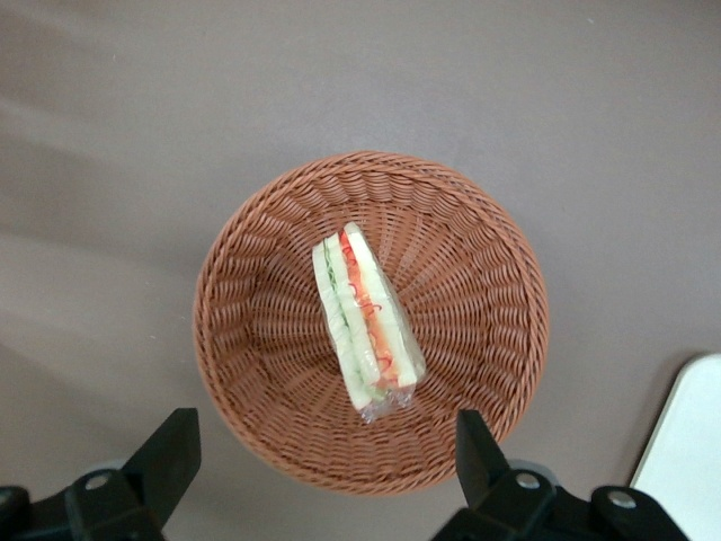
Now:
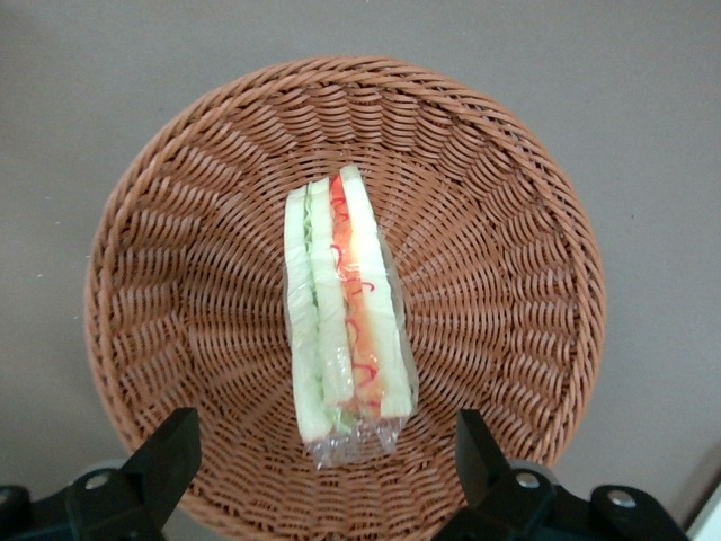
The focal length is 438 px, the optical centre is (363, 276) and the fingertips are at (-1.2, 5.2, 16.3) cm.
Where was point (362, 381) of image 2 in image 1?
[384, 367]
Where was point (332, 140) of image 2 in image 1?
[334, 204]
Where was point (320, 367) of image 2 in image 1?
[357, 365]
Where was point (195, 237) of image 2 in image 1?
[254, 289]
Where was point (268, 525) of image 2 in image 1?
[346, 476]
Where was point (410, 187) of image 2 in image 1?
[397, 225]
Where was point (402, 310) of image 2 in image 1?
[405, 315]
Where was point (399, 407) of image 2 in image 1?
[409, 379]
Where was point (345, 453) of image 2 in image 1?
[382, 412]
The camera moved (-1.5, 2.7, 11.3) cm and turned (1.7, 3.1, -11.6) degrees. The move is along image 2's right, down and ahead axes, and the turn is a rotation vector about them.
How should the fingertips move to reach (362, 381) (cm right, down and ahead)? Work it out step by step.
Same point in image 1: (384, 367)
Lens distortion: small
Corrected for the turn = (384, 367) rotated by (-1.7, -3.1, 11.6) degrees = (340, 381)
Shift in x = 340 − 362 = -22 px
Pixels from centre = 340 − 363 = -23 px
Depth = (focal length × move right − pixels from centre × move ahead) ÷ shift = (438 × (-1.5) − (-23) × 11.3) ÷ (-22) = (-657 − (-259.9)) ÷ (-22) = -397.1 ÷ (-22) = 18.1 cm
Right of the camera = (x − centre x) × depth ÷ focal length = (362 − 363) × 18.1 ÷ 438 = 0.0 cm
Down from the camera = (y − centre y) × depth ÷ focal length = (381 − 276) × 18.1 ÷ 438 = 4.3 cm
Offset = (right, down, depth) − fingertips = (0.0, 4.3, 18.1) − (-1.2, 5.2, 16.3) = (1.2, -0.9, 1.8) cm
If I closed now, would that point be between the fingertips? no
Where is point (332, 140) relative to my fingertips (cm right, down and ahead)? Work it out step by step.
Same point in image 1: (334, 204)
Lens distortion: small
Corrected for the turn = (334, 204) rotated by (-1.7, -3.1, 11.6) degrees = (324, 210)
Shift in y = 210 − 140 = 70 px
Pixels from centre = 210 − 276 = -66 px
Depth = (focal length × move down − pixels from centre × move ahead) ÷ shift = (438 × 2.7 − (-66) × 11.3) ÷ 70 = (1182.6 − (-745.8)) ÷ 70 = 1928.4 ÷ 70 = 27.5 cm
Right of the camera = (x − centre x) × depth ÷ focal length = (332 − 363) × 27.5 ÷ 438 = -1.9 cm
Down from the camera = (y − centre y) × depth ÷ focal length = (140 − 276) × 27.5 ÷ 438 = -8.5 cm
Offset = (right, down, depth) − fingertips = (-1.9, -8.5, 27.5) − (-1.2, 5.2, 16.3) = (-0.7, -13.7, 11.2) cm
If I closed now, would that point be between the fingertips? no
